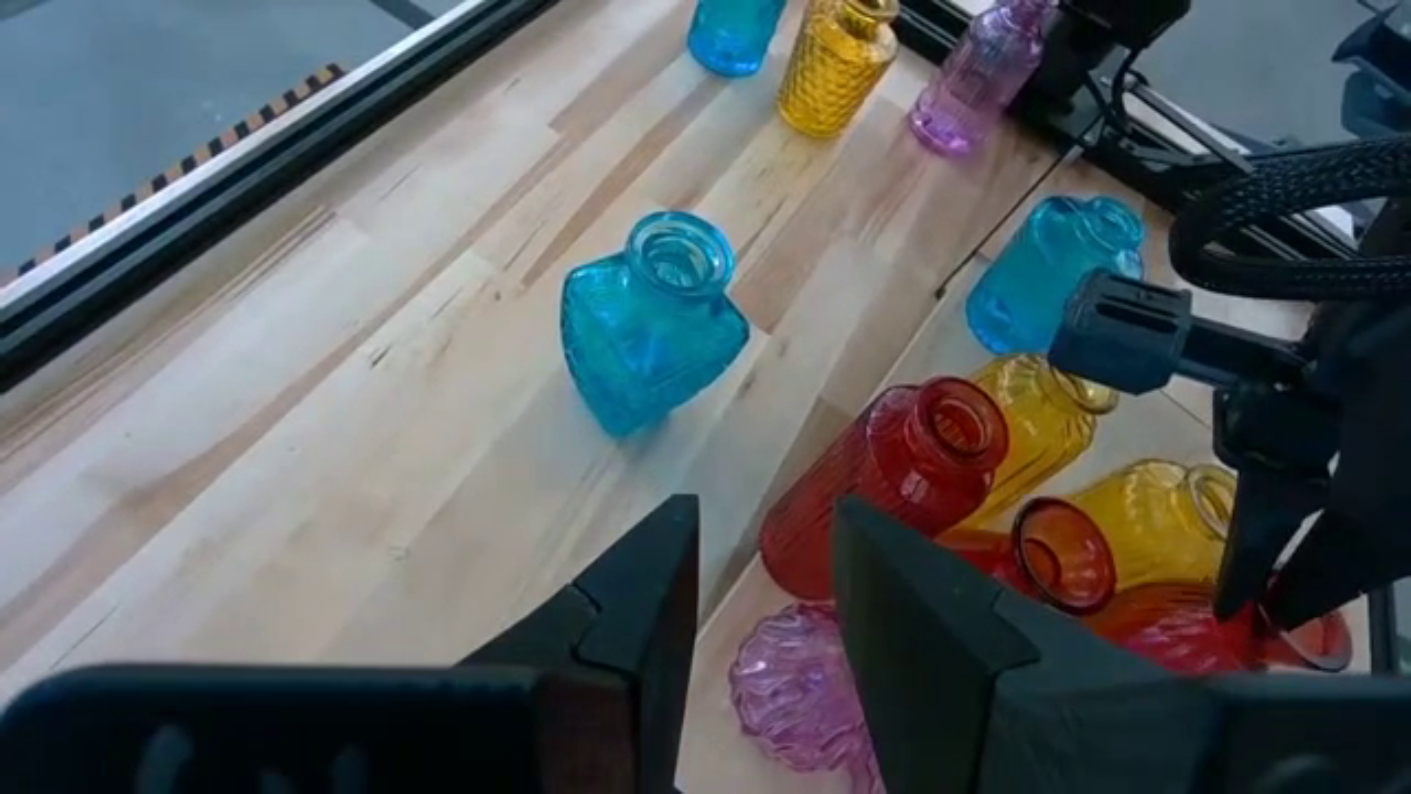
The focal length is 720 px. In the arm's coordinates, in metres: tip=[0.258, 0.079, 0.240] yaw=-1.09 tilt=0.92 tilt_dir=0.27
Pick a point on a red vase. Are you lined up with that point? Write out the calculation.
Red vase: pixel (913, 455)
Where the gripper would land if it went straight down: (586, 730)
Offset right in the image ≈ 0.084 m
Offset up in the image ≈ 0.069 m
Image right, in the arm's axes = (cos(yaw), sin(yaw)) = (cos(-1.09), sin(-1.09)) = (0.462, -0.887)
Image up, in the arm's axes = (-sin(yaw), cos(yaw)) = (0.887, 0.462)
Move = offset right · image right + offset up · image up = 0.084 · (0.462, -0.887) + 0.069 · (0.887, 0.462) = (0.100, -0.043) m
Target = tip + move = (0.258, 0.079) + (0.100, -0.043) = (0.358, 0.036) m
Distance to move = √(0.100² + (-0.043)²) = 0.109 m
Lined up (within 0.02 m)? 0.109 ≥ 0.02, so no
